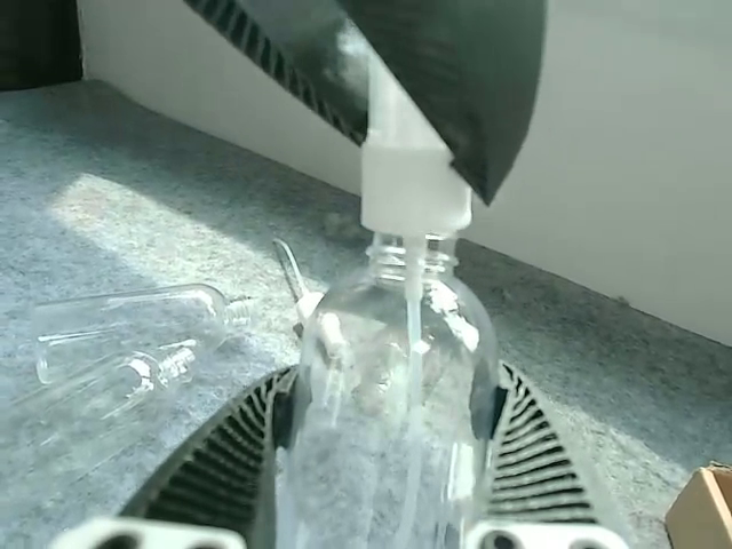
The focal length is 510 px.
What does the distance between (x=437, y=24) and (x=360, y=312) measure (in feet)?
0.185

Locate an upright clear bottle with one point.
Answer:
[395, 356]

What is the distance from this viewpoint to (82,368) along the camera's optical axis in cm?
26.1

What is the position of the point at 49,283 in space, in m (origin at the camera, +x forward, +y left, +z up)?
(0.333, 0.212, -0.005)

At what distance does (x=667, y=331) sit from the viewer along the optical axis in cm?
42.8

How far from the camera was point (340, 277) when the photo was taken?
1.332ft

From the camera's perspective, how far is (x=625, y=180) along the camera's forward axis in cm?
41.8

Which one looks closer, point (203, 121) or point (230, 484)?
point (230, 484)

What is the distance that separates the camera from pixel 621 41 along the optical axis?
1.270ft

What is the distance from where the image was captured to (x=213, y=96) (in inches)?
23.64

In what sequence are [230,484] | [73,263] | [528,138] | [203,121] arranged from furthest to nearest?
1. [203,121]
2. [528,138]
3. [73,263]
4. [230,484]

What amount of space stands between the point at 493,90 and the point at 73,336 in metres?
0.255

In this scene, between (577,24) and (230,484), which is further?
(577,24)

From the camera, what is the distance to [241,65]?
22.20 inches

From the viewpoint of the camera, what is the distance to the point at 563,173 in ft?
1.443

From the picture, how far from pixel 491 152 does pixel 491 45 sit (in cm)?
1.9

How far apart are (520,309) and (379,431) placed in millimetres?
335

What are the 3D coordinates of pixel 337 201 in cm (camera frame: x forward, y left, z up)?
(52.9, 4.3, 7.5)
